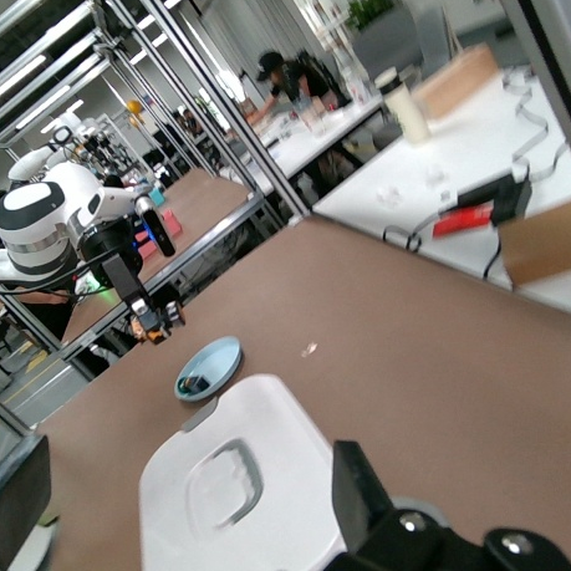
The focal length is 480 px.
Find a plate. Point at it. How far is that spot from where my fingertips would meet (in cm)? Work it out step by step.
Where the fingertips would meet: at (195, 449), depth ≈ 16.4 cm
Plate: at (208, 371), depth ≈ 110.3 cm
Ahead = object depth - fingertip depth = 110.3 - 16.4 = 93.9 cm
Right of the fingertips ≈ -3.2 cm
Down from the fingertips ≈ 16.2 cm
Distance = √(ahead² + right² + down²) = √(93.9² + (-3.2)² + 16.2²) = 95.3 cm
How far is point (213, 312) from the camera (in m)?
1.38
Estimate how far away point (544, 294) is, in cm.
67.2
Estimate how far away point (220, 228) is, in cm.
214.8
